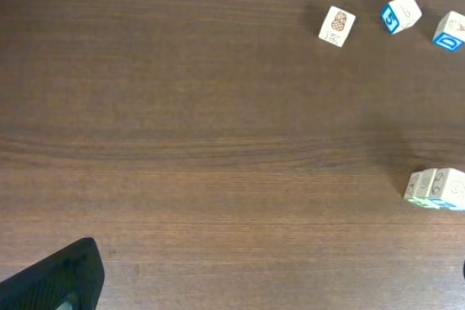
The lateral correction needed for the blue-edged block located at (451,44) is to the right.
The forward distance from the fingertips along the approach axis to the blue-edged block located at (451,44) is 15 in.
